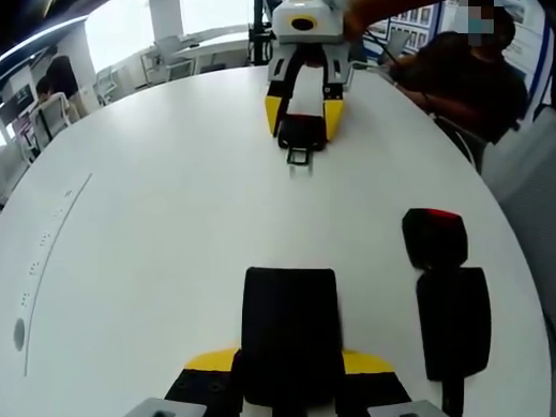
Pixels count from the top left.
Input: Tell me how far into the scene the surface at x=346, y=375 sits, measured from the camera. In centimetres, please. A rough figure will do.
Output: 7 cm, roughly.
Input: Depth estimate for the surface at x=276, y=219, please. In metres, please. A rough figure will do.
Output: It's roughly 0.18 m from the lens.
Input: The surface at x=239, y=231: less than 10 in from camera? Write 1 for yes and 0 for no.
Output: 1
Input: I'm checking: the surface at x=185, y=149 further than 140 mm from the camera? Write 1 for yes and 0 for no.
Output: 1
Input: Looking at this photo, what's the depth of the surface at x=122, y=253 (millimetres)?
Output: Roughly 164 mm from the viewpoint.
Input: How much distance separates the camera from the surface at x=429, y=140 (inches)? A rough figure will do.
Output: It's 11 in away.
